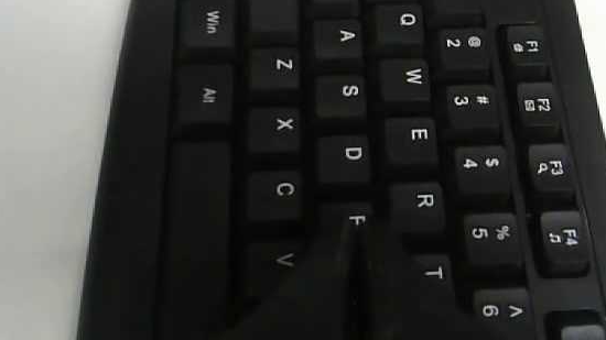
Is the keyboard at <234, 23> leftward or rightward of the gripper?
left
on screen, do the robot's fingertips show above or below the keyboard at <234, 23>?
below
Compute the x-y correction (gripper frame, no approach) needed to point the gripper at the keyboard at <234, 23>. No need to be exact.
left: 0.04 metres; up: 0.05 metres
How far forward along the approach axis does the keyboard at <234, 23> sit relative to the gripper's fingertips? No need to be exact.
around 0.06 metres
